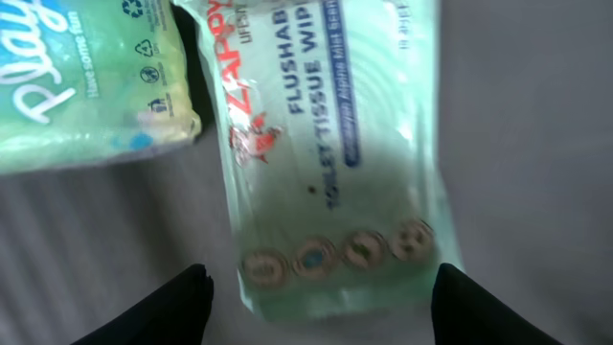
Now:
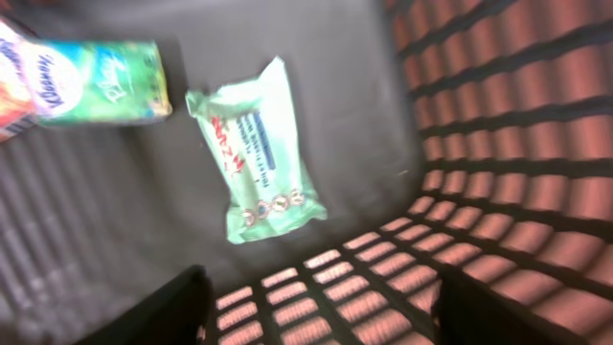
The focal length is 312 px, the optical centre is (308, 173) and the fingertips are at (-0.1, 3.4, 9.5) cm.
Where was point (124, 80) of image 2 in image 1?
[68, 59]
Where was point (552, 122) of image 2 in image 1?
out of view
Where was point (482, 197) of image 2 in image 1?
out of view
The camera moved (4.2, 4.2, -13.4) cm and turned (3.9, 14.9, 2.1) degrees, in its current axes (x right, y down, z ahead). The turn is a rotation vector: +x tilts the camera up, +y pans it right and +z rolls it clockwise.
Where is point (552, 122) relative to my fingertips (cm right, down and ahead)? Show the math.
Match in image 1: out of view, so can't triangulate
Depth ≈ 17.6 cm
Right of the camera ≈ 14.0 cm
Down from the camera ≈ -2.9 cm
From the fingertips = (right, down, depth) - fingertips = (14.0, -2.9, 17.6) - (-0.1, 3.4, 9.5) = (14.1, -6.3, 8.1) cm
Would the fingertips close on that exact spot? no
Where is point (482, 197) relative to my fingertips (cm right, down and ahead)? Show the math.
Match in image 1: out of view, so can't triangulate
Depth ≈ 22.4 cm
Right of the camera = (x - centre x) × depth / focal length = (482 - 308) × 22.4 / 312 = 12.5 cm
Down from the camera = (y - centre y) × depth / focal length = (197 - 173) × 22.4 / 312 = 1.7 cm
From the fingertips = (right, down, depth) - fingertips = (12.5, 1.7, 22.4) - (-0.1, 3.4, 9.5) = (12.6, -1.7, 12.9) cm
Would the fingertips close on that exact spot? no
